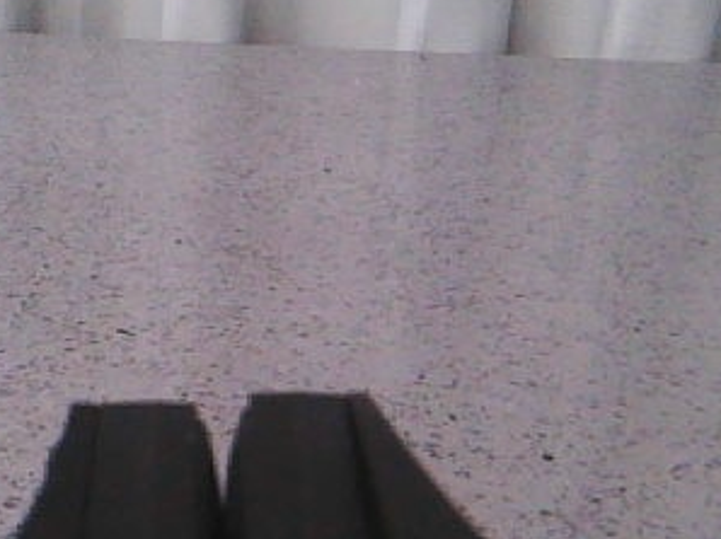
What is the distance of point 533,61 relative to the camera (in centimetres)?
70.4

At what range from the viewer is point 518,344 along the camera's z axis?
0.381m

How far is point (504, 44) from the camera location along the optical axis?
2.406 feet

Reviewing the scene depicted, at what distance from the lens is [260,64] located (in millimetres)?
650

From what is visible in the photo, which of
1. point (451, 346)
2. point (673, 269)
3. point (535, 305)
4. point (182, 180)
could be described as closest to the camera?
point (451, 346)

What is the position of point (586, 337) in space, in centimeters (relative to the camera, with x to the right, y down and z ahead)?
(7.0, 2.0, 39.1)

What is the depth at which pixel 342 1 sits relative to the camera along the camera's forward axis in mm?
719

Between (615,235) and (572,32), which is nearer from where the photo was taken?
(615,235)

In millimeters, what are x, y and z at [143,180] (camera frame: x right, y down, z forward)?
(-87, -36, 476)

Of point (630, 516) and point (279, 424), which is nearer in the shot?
point (279, 424)

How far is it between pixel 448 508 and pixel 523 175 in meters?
0.440

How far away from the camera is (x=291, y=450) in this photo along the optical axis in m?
0.101

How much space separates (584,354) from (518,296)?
0.040 m

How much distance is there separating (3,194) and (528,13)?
0.398m

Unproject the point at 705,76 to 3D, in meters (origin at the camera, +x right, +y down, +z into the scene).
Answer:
(0.193, -0.111, 0.704)

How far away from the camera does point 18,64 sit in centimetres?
61.1

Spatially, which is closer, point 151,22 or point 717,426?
point 717,426

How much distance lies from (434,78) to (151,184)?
0.232 meters

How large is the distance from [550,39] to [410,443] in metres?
0.470

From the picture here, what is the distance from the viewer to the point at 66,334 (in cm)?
35.4

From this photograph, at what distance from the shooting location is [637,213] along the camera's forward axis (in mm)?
493

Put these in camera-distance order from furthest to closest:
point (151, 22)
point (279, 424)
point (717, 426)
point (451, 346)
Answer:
point (151, 22), point (451, 346), point (717, 426), point (279, 424)
